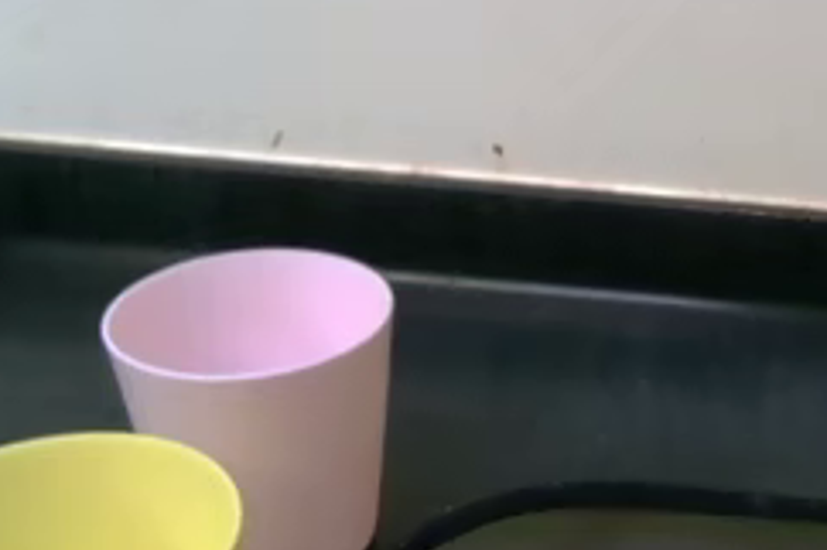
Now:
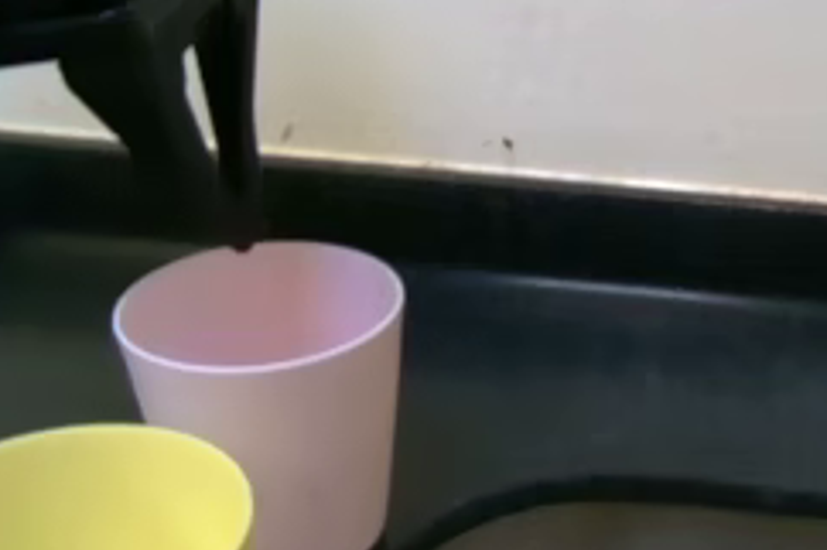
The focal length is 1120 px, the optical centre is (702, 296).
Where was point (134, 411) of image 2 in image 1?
[123, 418]
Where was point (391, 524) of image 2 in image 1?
[381, 530]
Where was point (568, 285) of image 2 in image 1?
[559, 291]
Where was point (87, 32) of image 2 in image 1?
moved
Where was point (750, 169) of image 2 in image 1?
[739, 175]
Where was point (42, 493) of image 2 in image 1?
[31, 501]
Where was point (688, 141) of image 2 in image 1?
[678, 147]
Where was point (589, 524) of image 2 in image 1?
[580, 530]
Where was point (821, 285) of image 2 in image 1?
[811, 290]
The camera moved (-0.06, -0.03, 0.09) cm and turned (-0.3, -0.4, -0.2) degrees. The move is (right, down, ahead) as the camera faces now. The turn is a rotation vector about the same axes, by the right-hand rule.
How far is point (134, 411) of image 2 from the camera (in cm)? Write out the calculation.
In image 1: (123, 418)
Lens distortion: small
With the camera's turn undone = (123, 418) rotated by (0.3, 0.4, 0.2) degrees = (133, 410)
Parallax in x = 133 − 134 = -1 px, too small to triangulate
Depth by eye ≈ 36.8 cm
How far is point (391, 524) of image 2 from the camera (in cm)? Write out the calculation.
In image 1: (381, 530)
Lens distortion: small
With the camera's turn undone = (381, 530) rotated by (0.3, 0.4, 0.2) degrees = (389, 522)
Parallax in x = 389 − 391 = -2 px, too small to triangulate
Depth by eye ≈ 32.9 cm
